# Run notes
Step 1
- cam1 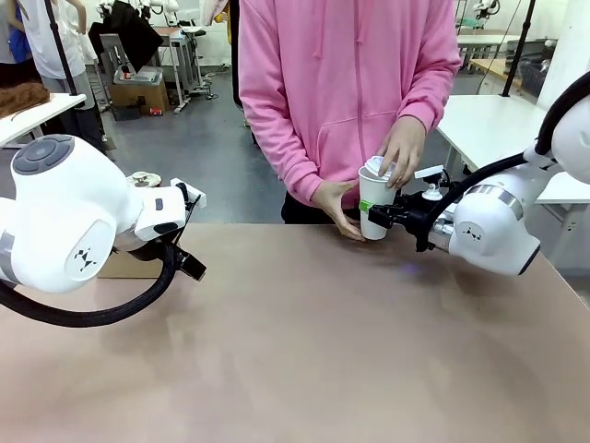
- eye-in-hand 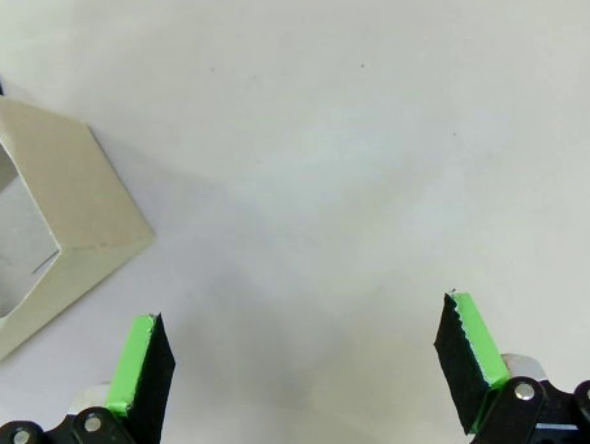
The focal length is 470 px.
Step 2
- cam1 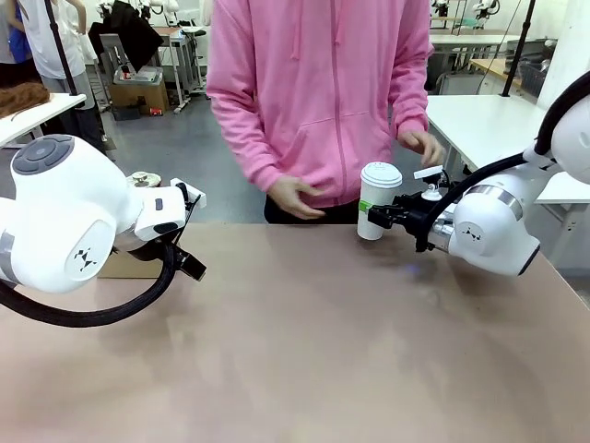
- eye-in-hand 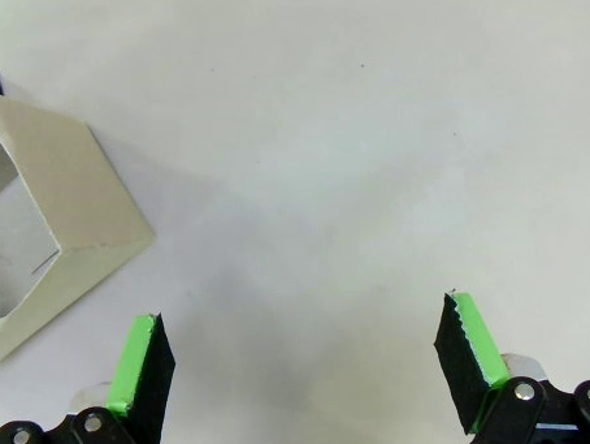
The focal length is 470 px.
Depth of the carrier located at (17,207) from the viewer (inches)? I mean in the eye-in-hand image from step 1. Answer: 10.1 in
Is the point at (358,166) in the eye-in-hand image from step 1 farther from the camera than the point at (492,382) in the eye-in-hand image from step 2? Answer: yes
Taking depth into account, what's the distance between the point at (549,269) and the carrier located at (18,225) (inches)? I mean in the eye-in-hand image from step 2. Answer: 12.1 in
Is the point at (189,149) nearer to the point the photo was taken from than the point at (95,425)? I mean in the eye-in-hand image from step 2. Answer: no
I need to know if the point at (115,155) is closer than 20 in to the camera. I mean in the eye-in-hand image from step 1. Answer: yes
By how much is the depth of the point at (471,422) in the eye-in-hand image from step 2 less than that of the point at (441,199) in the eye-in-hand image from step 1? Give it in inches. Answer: 4.9 in
